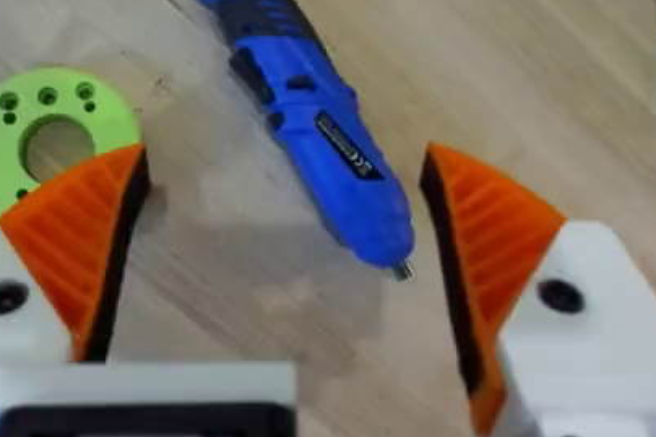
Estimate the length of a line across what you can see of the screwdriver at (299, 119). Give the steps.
Physical span ≈ 5.1 cm
Endpoints: (271, 136), (351, 89)
Apparent span = √((351 - 271)² + (136 - 89)²) = 93 px
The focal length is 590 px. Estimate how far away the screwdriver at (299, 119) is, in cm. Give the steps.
Distance = focal length × physical span / apparent span = 590 × 5.1 / 93 = 32.4 cm
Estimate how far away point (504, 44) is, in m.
0.414
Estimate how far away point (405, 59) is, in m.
0.392
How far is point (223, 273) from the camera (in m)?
0.344
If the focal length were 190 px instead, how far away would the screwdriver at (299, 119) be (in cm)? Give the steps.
Distance = focal length × physical span / apparent span = 190 × 5.1 / 93 = 10.4 cm
